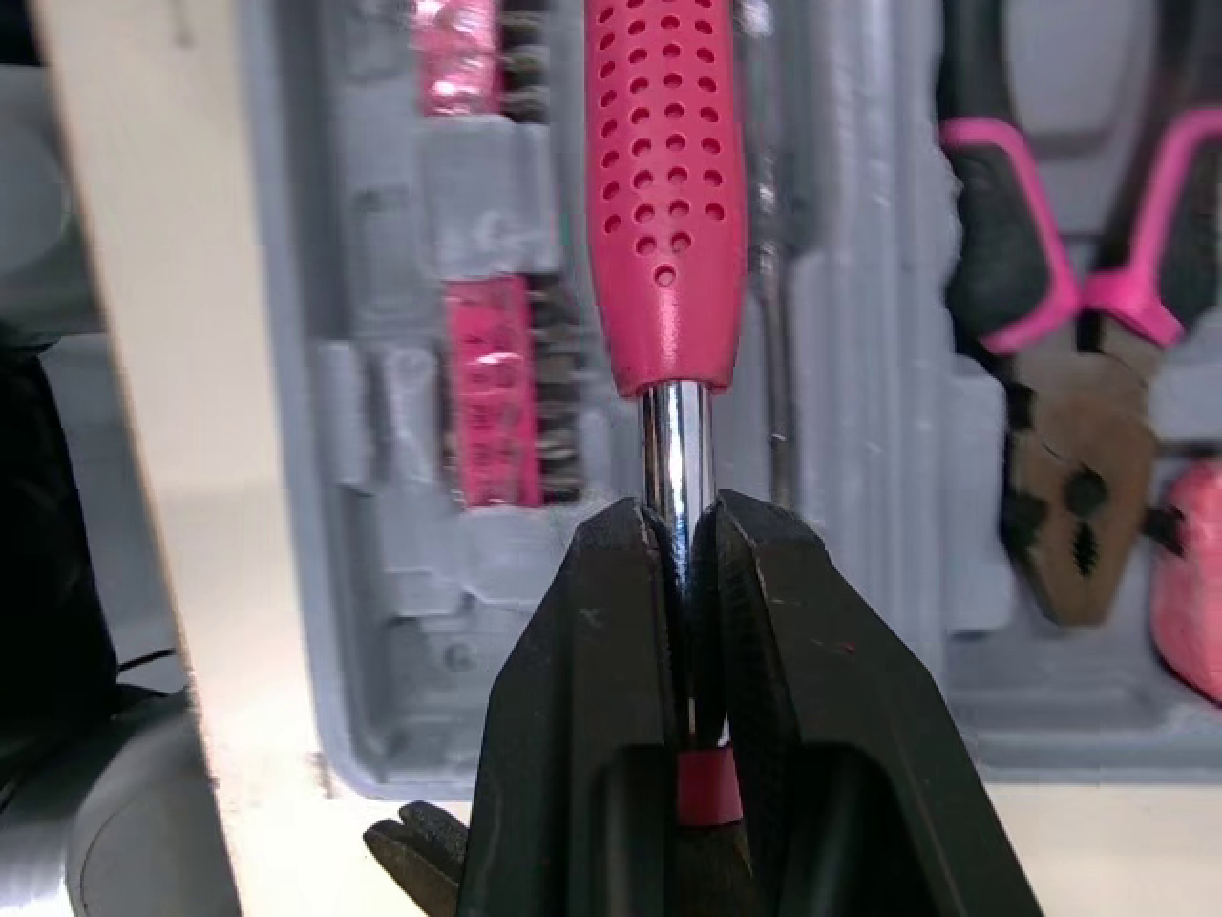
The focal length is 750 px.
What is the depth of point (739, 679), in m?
0.075
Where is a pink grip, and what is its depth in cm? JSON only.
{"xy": [663, 144], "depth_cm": 10.0}
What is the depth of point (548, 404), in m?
0.155
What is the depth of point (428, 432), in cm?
15.6
